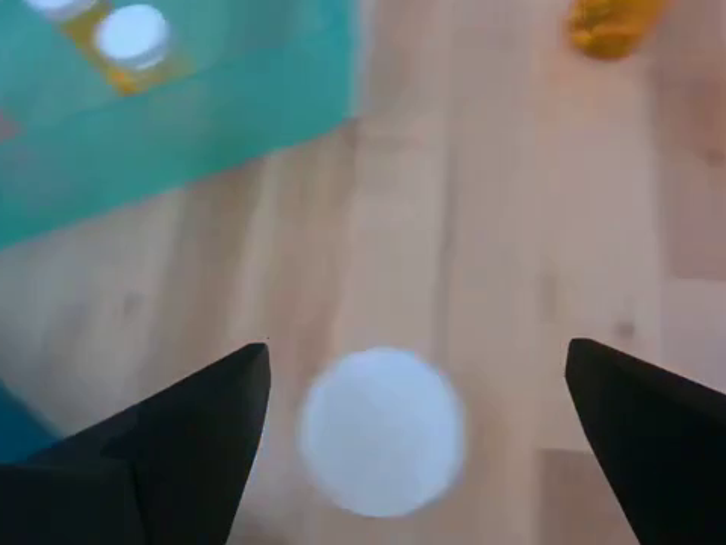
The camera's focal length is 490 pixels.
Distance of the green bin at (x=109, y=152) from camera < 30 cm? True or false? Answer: True
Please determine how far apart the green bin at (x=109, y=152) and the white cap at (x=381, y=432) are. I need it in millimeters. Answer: 157 mm
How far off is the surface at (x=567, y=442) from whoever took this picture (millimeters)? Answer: 188 mm
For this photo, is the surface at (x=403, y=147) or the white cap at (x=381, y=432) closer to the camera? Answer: The white cap at (x=381, y=432)
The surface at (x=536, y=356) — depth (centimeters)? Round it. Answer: 20 cm
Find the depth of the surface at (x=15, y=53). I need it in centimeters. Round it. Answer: 28 cm
